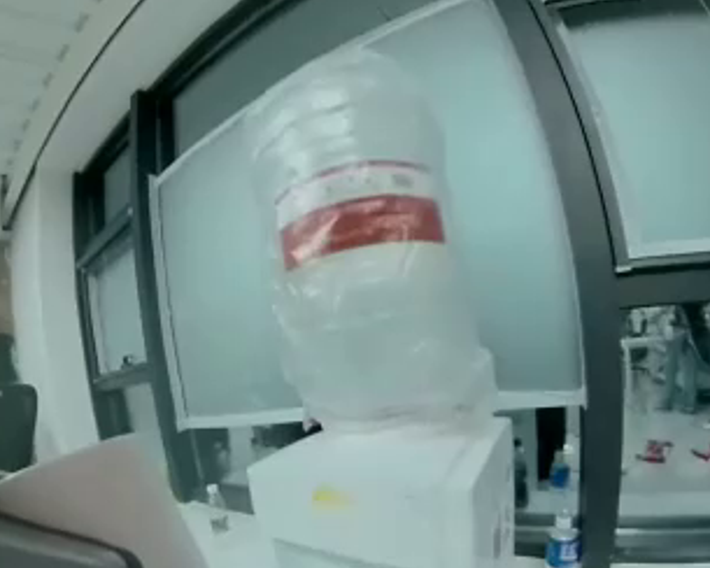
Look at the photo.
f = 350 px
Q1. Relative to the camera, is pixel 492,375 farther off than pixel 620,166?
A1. no

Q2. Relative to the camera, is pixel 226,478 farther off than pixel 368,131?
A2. yes

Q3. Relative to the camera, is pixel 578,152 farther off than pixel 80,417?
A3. no

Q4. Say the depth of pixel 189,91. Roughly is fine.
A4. 176 centimetres

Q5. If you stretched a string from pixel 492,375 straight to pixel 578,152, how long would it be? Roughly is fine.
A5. 63 centimetres

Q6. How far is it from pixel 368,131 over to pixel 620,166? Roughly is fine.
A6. 70 centimetres

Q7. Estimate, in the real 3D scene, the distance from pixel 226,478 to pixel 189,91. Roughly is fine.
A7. 196 centimetres

